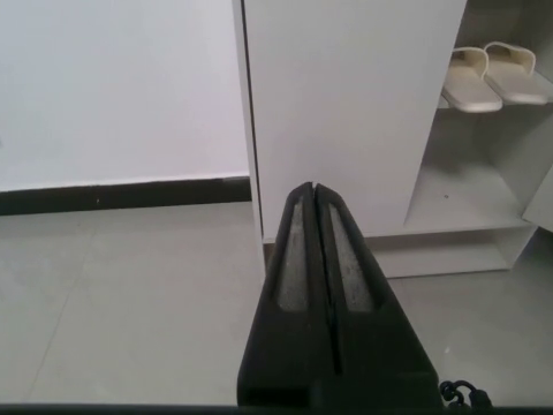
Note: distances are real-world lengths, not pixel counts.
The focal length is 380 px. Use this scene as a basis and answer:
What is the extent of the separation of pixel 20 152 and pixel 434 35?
748 mm

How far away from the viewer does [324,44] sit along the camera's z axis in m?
0.397

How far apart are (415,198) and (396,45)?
0.999 ft

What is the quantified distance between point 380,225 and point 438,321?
20.2 cm

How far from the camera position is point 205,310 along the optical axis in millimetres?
650

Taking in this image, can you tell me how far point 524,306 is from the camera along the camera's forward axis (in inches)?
25.35

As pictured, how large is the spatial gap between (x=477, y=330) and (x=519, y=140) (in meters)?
0.320

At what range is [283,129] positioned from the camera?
46.1 cm

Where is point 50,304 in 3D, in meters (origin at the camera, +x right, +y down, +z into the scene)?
(-0.398, 0.171, 0.663)

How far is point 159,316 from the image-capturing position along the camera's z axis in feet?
2.112

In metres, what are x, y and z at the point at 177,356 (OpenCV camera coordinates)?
(-0.155, 0.235, 0.591)

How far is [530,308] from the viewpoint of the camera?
64.0 centimetres

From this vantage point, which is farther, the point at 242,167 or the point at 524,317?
the point at 242,167

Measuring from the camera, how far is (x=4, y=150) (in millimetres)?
727

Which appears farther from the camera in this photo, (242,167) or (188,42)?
(242,167)

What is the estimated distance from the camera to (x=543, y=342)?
59.4cm

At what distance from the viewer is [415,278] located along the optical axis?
0.693 metres

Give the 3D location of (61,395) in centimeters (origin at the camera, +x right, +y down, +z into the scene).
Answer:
(-31.3, 27.5, 54.6)

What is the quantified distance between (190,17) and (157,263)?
1.430ft

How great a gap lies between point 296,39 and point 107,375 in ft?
1.782
